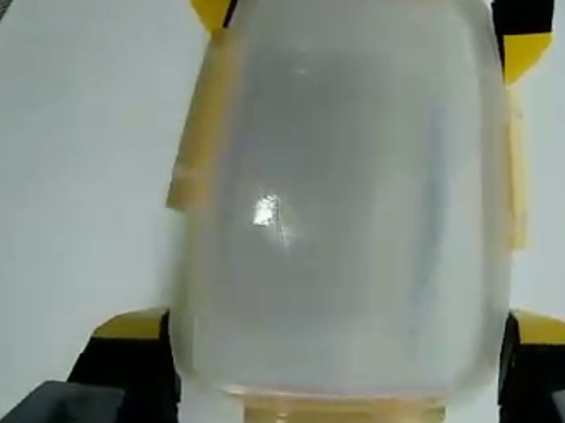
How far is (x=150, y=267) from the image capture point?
164 mm

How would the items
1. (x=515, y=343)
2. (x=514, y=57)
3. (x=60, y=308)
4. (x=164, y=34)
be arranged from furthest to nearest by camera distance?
(x=164, y=34) > (x=60, y=308) > (x=514, y=57) > (x=515, y=343)

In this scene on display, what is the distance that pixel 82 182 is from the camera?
0.167 m

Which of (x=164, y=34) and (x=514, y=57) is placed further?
(x=164, y=34)

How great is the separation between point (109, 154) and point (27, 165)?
58mm

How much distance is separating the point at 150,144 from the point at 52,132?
6.6 cm

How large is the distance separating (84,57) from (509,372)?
25.0 centimetres

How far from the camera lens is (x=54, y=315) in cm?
15.7

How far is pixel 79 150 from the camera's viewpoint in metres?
0.169

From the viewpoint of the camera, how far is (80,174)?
0.551 feet

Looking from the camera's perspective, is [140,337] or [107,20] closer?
[140,337]

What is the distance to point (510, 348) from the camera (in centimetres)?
8.0

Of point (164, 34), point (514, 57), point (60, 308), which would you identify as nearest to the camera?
point (514, 57)

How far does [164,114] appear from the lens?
17.5cm

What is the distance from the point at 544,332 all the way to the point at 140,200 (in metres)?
0.175

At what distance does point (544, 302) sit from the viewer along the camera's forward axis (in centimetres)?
17.1

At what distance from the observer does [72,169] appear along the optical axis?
0.551 feet

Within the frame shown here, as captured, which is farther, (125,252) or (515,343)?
(125,252)

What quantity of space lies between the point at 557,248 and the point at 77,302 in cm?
28.1

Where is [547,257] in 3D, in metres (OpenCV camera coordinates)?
(0.162, 0.035, 0.174)

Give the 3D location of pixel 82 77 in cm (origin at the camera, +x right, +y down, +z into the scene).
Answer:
(-12.2, -7.3, 17.5)

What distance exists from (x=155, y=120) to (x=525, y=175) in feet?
0.719

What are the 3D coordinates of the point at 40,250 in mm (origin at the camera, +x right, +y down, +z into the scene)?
(-133, 26, 161)
